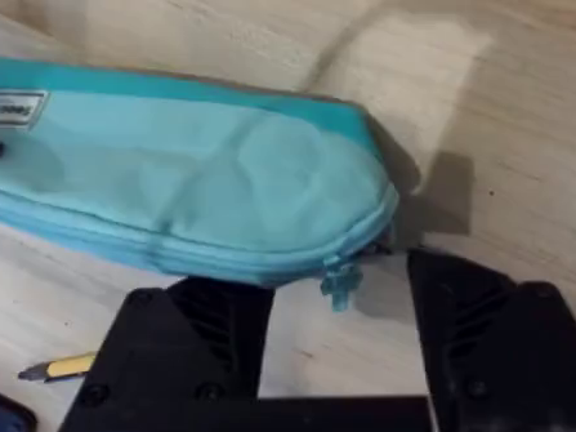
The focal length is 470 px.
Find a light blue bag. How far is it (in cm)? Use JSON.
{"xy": [182, 176], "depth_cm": 17.9}
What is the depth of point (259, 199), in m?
0.174
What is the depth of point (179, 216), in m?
0.170
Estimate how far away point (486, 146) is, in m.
0.219
